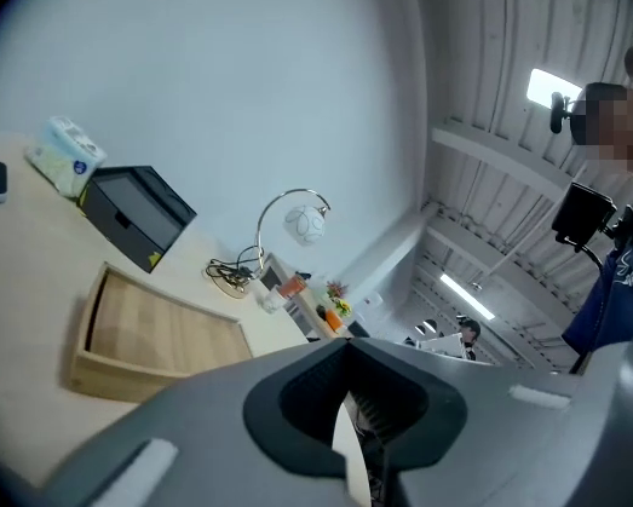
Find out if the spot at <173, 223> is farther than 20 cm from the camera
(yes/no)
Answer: yes
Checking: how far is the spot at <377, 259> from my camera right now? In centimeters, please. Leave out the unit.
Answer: 269.8
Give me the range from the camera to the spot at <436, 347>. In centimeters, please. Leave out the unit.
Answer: 20.2
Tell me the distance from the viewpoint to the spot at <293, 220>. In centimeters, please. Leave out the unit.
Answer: 58.2
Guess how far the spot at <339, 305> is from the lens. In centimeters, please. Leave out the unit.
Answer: 160.9
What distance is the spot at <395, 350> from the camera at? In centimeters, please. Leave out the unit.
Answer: 8.5
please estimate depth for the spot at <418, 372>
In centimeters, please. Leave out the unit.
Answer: 6.1
